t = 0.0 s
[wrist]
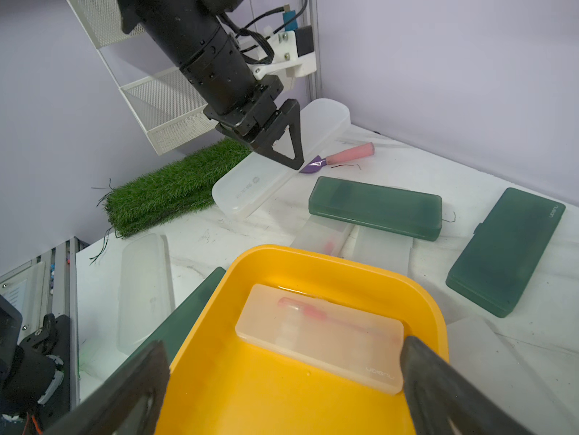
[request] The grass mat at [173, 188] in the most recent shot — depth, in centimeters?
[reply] 49.8 cm
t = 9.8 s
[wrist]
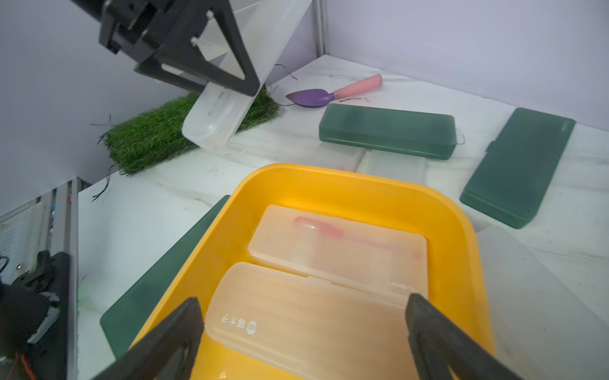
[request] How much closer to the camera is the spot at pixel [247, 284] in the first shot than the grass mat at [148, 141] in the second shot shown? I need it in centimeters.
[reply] 8.3 cm
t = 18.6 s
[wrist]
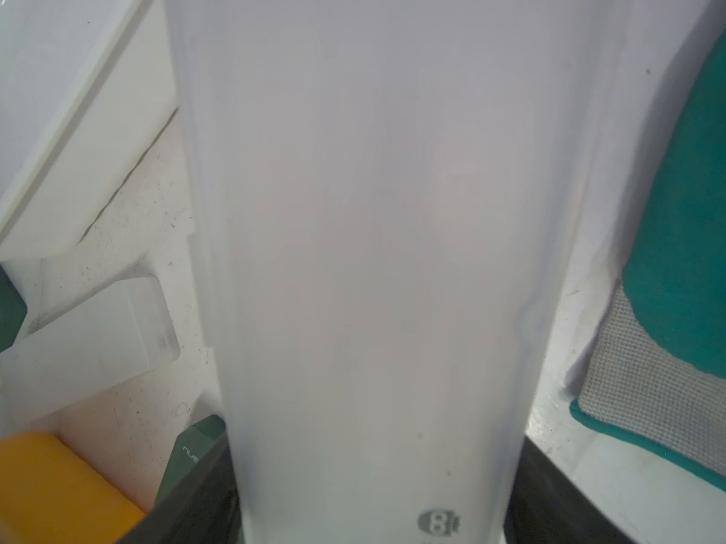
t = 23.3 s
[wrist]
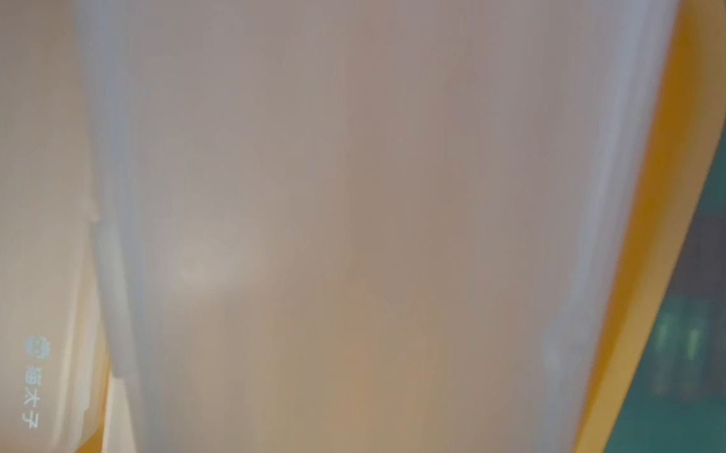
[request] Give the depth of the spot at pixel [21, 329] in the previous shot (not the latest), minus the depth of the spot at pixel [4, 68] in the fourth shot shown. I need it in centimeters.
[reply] 16.4 cm
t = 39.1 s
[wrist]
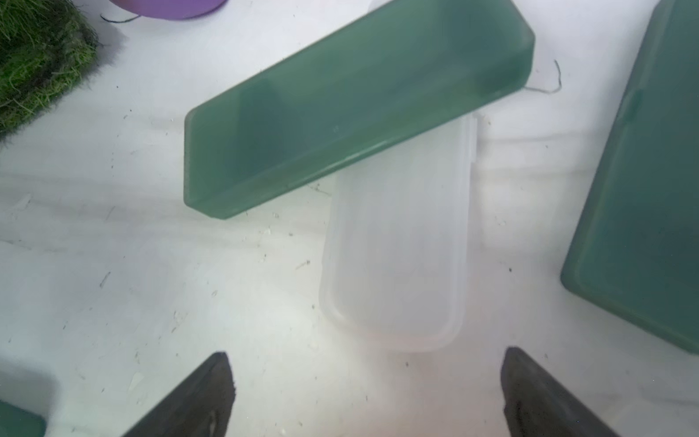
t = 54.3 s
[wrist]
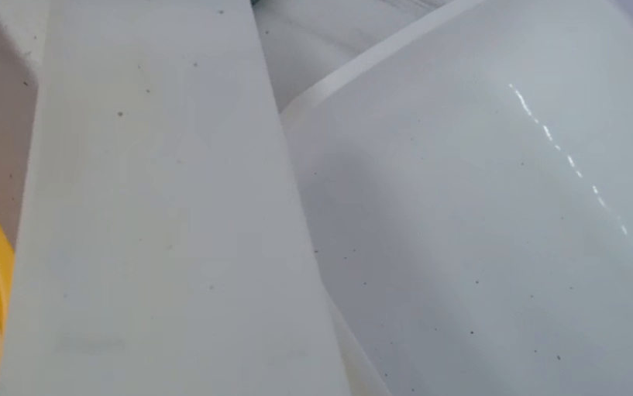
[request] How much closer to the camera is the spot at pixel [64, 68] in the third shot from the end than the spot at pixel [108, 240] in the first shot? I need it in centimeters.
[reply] 35.5 cm
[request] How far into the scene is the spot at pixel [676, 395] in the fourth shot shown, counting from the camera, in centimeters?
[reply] 16.4 cm
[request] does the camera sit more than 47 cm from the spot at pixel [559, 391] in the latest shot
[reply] no
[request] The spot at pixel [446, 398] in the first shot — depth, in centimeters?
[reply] 7.3 cm
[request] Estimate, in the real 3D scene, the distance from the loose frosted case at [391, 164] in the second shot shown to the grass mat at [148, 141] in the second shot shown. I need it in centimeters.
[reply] 45.5 cm
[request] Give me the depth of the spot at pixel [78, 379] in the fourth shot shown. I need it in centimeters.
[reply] 16.6 cm
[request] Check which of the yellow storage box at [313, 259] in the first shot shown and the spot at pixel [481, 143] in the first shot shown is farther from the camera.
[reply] the spot at pixel [481, 143] in the first shot shown
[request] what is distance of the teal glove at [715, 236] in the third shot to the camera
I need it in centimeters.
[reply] 12.3 cm
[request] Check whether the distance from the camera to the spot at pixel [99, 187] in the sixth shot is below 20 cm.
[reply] yes
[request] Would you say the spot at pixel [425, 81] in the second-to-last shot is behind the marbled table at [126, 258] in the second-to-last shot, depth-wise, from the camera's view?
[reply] no
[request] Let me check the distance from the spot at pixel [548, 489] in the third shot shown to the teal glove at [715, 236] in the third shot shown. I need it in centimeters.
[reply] 13.1 cm
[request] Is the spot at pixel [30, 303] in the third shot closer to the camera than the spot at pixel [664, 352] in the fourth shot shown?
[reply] no
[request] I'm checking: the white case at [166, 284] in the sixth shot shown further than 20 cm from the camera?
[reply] no
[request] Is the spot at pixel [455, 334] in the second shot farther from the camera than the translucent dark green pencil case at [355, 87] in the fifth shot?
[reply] no
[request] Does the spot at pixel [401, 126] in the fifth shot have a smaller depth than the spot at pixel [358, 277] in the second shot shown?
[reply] yes
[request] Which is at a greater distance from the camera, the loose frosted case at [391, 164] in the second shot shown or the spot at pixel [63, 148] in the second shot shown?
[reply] the spot at pixel [63, 148] in the second shot shown
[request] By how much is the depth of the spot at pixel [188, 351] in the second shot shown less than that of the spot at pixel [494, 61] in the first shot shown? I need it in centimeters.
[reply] 31.2 cm
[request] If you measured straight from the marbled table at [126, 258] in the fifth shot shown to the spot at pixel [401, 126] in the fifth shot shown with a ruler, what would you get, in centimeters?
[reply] 19.4 cm
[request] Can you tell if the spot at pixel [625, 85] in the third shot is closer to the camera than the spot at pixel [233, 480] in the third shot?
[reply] no
